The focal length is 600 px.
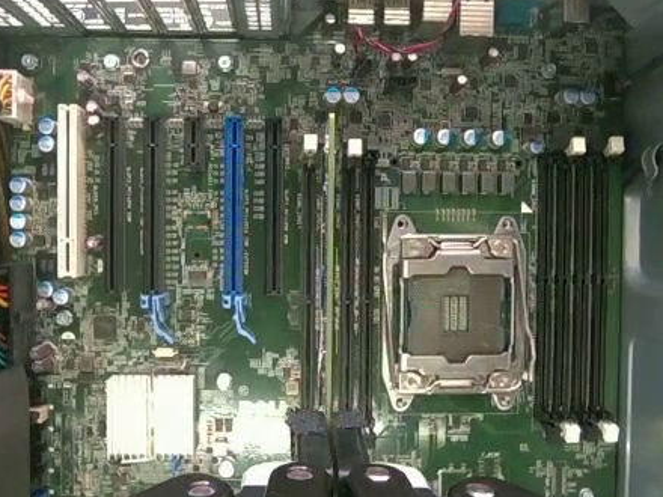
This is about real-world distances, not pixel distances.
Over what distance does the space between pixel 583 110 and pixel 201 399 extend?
0.834 ft

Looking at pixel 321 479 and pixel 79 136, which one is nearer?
pixel 321 479

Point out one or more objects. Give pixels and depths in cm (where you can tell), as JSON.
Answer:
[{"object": "ram", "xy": [332, 270]}, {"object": "empty processor socket", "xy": [454, 312], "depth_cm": 31.5}]

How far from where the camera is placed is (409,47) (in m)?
0.310

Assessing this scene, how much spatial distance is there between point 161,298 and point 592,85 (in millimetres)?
253

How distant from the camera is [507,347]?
1.042 ft

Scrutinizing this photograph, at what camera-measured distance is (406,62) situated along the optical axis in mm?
306

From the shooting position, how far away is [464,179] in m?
0.312

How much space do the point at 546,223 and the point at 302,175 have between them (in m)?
0.131

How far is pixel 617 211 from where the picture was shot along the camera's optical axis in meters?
0.324

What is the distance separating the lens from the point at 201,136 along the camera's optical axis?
296 mm

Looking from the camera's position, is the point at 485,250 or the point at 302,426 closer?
the point at 302,426

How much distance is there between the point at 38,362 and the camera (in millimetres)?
289

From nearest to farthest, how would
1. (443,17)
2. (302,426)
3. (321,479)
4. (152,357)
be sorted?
(321,479) → (302,426) → (443,17) → (152,357)

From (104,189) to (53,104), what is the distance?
0.168ft

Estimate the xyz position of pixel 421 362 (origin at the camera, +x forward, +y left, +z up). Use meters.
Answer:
(0.312, -0.046, -0.059)

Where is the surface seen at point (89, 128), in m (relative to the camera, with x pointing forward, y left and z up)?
(0.297, 0.124, 0.062)

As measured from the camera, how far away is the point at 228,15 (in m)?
0.274
